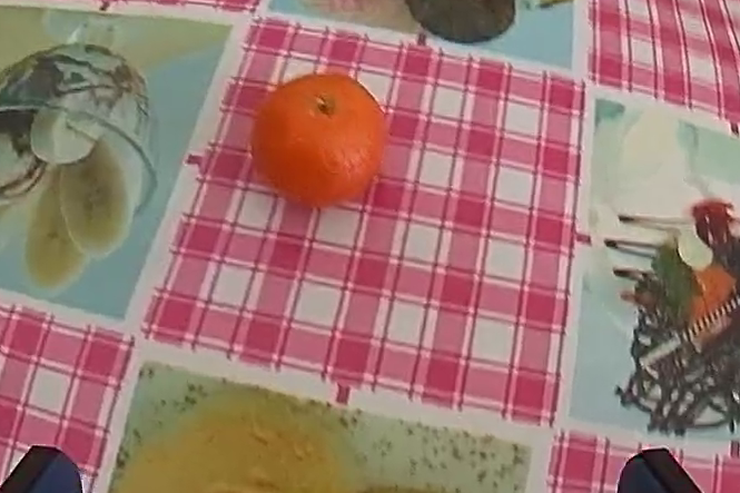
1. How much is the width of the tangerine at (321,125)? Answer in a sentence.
That'd be about 38 millimetres.
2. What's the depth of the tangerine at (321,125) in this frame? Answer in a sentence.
It's 185 millimetres away.
